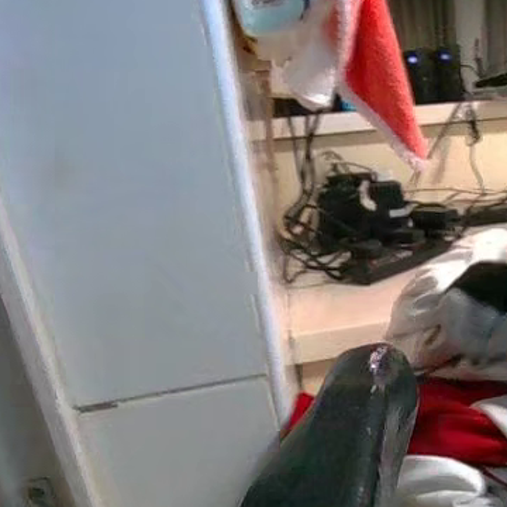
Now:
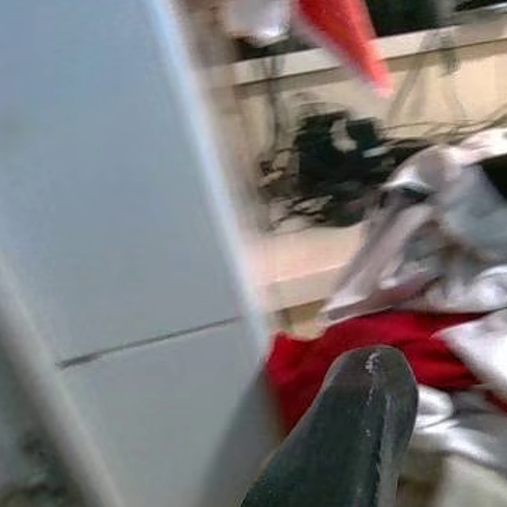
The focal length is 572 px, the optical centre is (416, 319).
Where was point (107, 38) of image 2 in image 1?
[166, 92]
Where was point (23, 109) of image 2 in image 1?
[76, 153]
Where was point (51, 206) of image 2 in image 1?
[89, 249]
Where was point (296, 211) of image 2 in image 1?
[313, 266]
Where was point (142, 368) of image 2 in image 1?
[159, 418]
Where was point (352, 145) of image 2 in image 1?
[373, 206]
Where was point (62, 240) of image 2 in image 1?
[96, 283]
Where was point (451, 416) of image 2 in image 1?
[483, 493]
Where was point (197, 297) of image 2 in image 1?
[223, 350]
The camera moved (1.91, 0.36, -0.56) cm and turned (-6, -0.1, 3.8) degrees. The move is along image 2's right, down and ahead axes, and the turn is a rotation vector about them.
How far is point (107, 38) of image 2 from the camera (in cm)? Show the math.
In image 1: (166, 92)
Lens distortion: small
Without the rotation = (166, 92) rotated by (6, 0.1, -3.8) degrees = (138, 38)
Parallax in x = 138 - 107 = 31 px
Pixels from centre = 138 - 416 = -278 px
Depth = (focal length * move right - pixels from centre * move ahead) / parallax = (572 * 1.91 - (-278) * (-0.56)) / 31 = (1092.52 - 155.68) / 31 = 936.84 / 31 = 30.2 cm
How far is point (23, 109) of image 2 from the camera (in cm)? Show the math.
In image 1: (76, 153)
Lens distortion: small
Without the rotation = (76, 153) rotated by (6, 0.1, -3.8) degrees = (53, 110)
Parallax in x = 53 - 23 = 30 px
Pixels from centre = 53 - 416 = -363 px
Depth = (focal length * move right - pixels from centre * move ahead) / parallax = (572 * 1.91 - (-363) * (-0.56)) / 30 = (1092.52 - 203.28) / 30 = 889.24 / 30 = 29.6 cm
